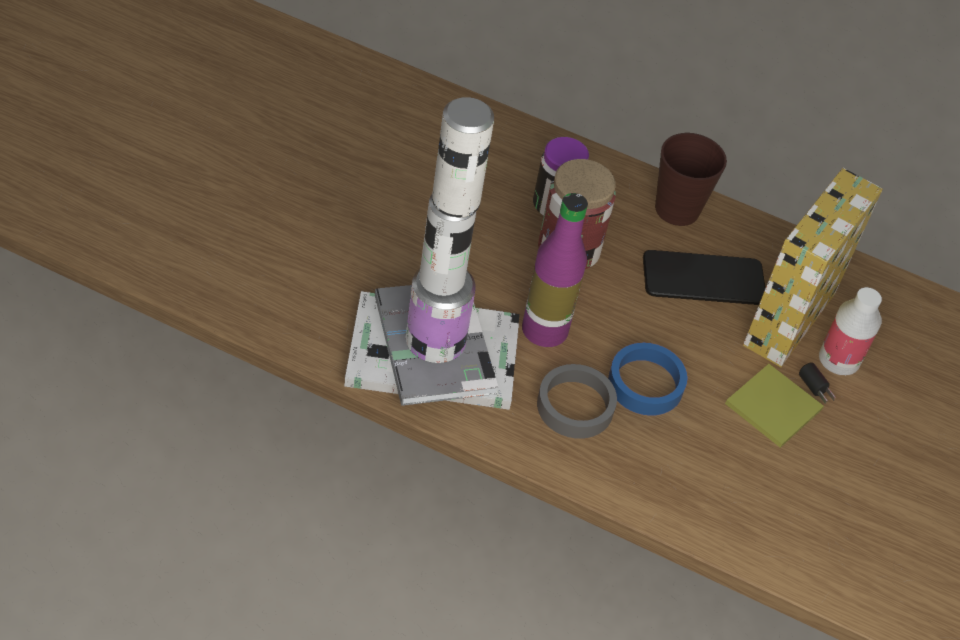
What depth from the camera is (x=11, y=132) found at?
79.62 inches

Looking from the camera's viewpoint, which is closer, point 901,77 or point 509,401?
point 509,401

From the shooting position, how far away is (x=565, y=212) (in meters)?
1.733

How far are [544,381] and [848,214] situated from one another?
0.417 meters

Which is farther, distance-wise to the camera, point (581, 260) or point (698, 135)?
point (698, 135)

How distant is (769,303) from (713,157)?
26.4 cm

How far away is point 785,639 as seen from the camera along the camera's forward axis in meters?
2.437

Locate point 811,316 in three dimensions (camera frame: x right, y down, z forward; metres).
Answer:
(0.419, -0.004, 1.909)

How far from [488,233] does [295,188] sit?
265 millimetres

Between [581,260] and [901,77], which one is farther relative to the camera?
[901,77]

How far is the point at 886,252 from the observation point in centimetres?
302.4

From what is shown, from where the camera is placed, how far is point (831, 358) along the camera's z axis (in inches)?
75.10

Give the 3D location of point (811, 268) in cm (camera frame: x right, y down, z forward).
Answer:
(39.1, -6.1, 178.1)

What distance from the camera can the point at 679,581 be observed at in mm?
2483

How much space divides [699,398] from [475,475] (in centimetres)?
77.3

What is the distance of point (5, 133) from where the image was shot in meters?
2.020

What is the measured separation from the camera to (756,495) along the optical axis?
1.786 meters
